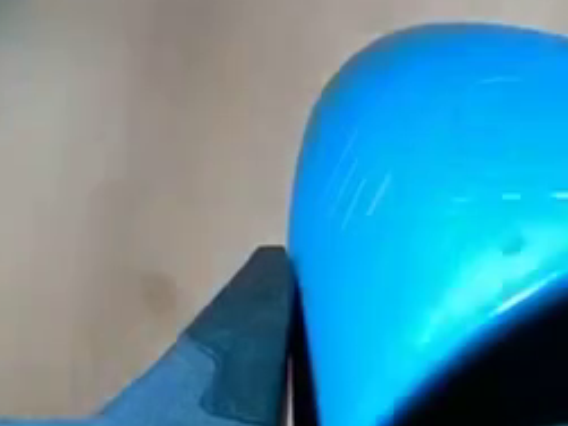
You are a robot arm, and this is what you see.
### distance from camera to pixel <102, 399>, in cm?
34.6

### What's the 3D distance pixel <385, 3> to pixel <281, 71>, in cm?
5.3

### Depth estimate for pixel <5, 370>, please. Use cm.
33.2

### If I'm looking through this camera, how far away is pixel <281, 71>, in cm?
31.3

